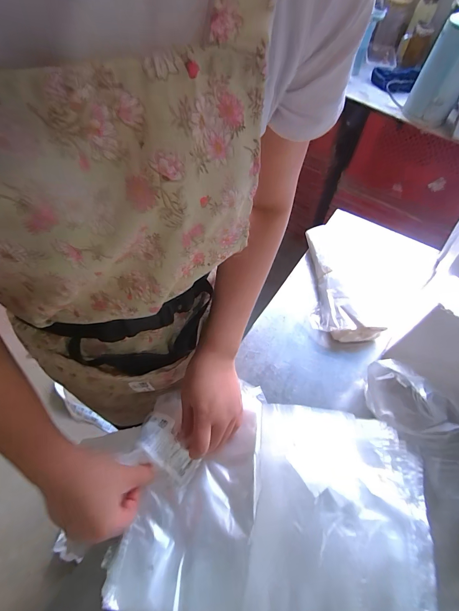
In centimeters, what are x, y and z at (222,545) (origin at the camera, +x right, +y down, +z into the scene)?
(-0.6, 26.9, 32.5)

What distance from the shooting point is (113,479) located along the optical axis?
12.93 inches

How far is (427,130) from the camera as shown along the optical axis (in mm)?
896

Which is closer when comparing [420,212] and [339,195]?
[420,212]

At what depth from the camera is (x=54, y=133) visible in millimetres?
143

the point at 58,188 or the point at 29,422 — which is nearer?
the point at 58,188

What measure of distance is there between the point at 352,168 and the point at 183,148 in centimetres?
118.2

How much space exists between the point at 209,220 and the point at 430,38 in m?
1.30

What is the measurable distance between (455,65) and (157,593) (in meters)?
1.23

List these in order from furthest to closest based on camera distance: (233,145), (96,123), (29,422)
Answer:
(29,422) > (233,145) > (96,123)

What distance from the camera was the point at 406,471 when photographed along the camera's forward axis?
0.33 metres

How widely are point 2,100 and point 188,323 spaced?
0.959 ft

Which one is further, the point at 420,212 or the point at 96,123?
the point at 420,212

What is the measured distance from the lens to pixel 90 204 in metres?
0.17

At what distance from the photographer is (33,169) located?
0.498ft

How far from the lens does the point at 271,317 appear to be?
51.6 cm

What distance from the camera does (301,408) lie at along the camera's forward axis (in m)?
0.35

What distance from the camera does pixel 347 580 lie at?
27.1 centimetres

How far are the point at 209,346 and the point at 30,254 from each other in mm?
233

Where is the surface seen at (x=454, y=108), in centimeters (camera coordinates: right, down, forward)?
(67.9, -59.1, 84.8)

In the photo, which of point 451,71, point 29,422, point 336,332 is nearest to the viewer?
point 29,422

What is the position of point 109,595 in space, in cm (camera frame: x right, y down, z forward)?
(-12.5, 30.7, 31.4)

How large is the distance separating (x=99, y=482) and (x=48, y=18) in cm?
36.2
